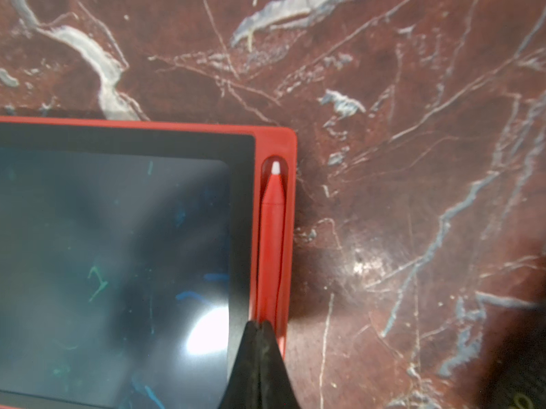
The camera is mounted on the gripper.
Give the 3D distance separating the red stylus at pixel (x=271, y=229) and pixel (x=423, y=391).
Approx. 9.9 cm
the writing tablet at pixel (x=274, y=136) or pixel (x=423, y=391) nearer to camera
The writing tablet at pixel (x=274, y=136)
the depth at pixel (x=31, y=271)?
Approx. 9.8 cm
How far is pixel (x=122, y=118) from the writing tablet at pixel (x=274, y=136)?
Approx. 6.2 cm
